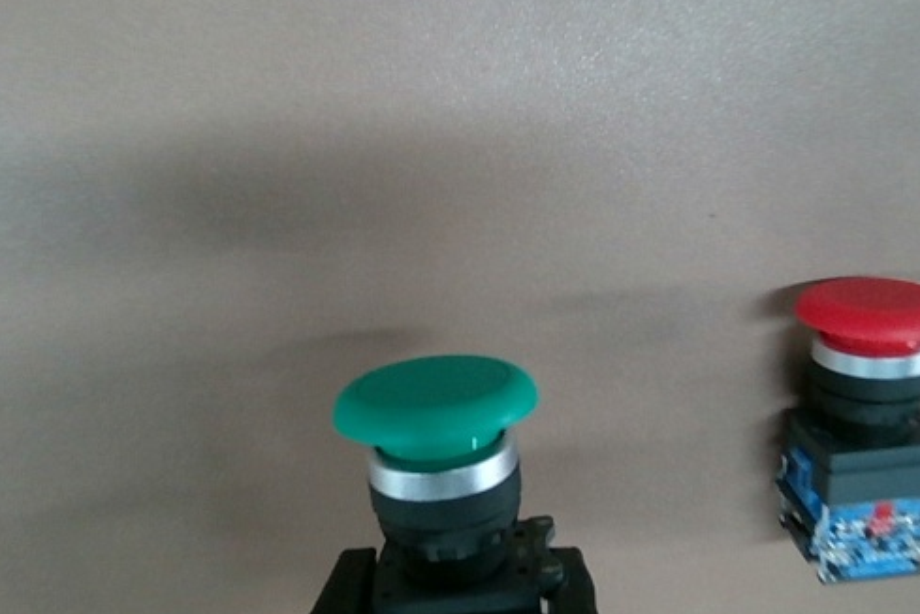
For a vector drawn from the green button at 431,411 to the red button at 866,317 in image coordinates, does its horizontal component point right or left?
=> Right
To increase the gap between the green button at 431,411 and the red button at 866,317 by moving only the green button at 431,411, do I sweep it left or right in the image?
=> Left
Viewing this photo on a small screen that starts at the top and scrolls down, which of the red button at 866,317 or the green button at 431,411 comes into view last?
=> The green button
